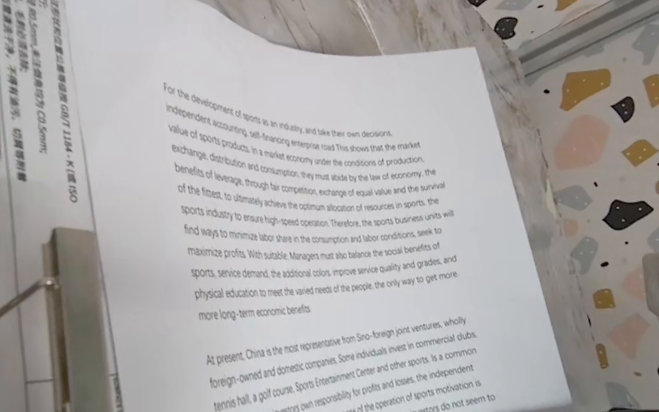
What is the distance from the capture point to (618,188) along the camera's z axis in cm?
71.4

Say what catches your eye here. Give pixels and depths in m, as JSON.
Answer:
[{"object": "text sheet", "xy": [322, 270], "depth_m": 0.213}, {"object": "drawing sheet", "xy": [27, 203], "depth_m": 0.117}]

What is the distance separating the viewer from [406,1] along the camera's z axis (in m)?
0.43

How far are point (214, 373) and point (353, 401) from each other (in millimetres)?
67

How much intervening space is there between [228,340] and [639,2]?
0.69 meters

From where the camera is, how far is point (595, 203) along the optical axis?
72.1 cm

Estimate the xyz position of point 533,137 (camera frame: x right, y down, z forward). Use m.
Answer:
(0.205, -0.062, 0.661)

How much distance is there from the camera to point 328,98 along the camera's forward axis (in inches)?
10.23

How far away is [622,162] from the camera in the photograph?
28.22 inches

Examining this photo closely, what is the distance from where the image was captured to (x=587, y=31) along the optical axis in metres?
0.73

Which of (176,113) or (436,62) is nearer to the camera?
(176,113)

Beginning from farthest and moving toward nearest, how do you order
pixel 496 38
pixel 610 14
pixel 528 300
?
pixel 610 14, pixel 496 38, pixel 528 300

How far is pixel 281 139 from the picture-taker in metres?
0.22

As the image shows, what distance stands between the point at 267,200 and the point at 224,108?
0.04m

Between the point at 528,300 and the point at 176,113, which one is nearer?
the point at 176,113

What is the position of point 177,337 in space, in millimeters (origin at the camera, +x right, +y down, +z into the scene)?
(-43, 35, 144)

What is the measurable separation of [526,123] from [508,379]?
1.438ft

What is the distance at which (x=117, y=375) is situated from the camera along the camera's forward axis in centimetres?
12.4
